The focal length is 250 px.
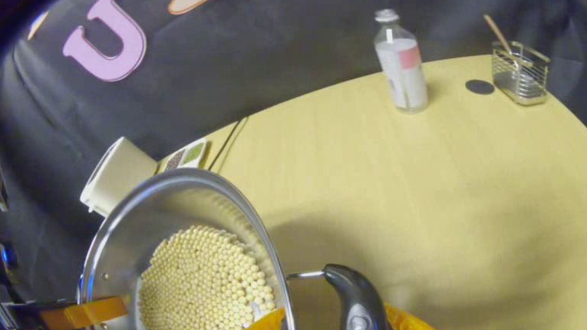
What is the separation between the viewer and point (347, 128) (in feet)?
1.31

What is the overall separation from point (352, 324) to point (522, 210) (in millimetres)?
245

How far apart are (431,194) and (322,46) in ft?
1.28

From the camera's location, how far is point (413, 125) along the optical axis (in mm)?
339

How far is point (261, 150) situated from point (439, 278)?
1.266 ft

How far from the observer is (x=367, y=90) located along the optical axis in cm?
45.8

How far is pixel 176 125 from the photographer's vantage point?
0.60 m

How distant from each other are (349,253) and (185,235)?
180 mm

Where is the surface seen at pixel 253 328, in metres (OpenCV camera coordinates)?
(-0.024, 0.089, 0.095)

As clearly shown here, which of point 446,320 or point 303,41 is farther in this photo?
point 303,41

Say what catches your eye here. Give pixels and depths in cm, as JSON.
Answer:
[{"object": "table", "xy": [491, 226], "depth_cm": 18.9}, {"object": "bottle", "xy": [403, 64], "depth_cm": 29.3}]

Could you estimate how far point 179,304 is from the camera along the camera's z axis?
189 millimetres

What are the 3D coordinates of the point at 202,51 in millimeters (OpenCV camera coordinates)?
(-206, -288, 461)

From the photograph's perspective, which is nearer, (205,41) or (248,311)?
(248,311)

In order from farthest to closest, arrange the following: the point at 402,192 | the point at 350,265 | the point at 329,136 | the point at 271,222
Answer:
the point at 329,136
the point at 271,222
the point at 402,192
the point at 350,265

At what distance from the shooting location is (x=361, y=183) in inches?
12.22

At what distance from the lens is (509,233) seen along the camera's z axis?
17.2cm

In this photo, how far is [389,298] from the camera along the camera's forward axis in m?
0.20
